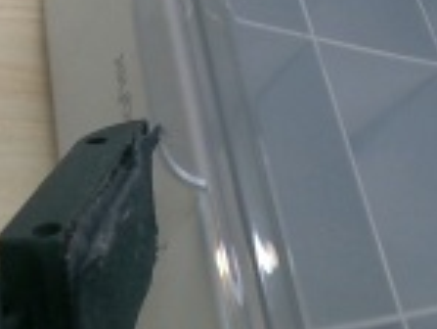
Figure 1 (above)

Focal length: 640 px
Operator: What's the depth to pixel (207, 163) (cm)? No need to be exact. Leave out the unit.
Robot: 9
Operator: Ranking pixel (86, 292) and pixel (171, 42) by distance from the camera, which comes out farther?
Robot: pixel (171, 42)
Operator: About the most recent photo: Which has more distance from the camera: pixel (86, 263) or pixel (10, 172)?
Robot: pixel (10, 172)
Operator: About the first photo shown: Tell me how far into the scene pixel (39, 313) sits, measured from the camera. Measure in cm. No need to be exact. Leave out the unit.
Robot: 7
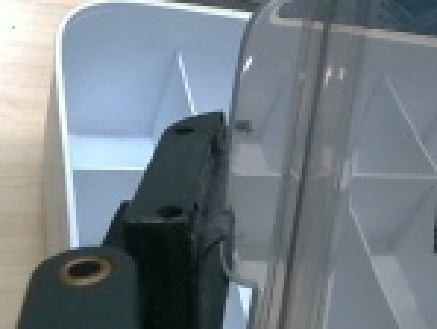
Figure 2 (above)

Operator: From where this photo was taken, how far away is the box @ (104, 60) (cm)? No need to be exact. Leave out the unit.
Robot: 30
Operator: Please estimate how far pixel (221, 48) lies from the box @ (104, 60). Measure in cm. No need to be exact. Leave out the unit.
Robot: 6
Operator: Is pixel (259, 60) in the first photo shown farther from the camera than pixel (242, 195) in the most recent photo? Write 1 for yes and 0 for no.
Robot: 1
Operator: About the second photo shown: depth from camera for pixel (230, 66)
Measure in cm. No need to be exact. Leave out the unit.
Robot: 32
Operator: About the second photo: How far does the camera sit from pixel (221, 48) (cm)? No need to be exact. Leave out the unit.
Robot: 31
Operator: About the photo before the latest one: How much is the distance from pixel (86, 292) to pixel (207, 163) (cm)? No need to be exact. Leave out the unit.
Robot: 3
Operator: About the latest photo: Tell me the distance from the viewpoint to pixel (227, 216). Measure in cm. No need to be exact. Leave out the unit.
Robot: 10
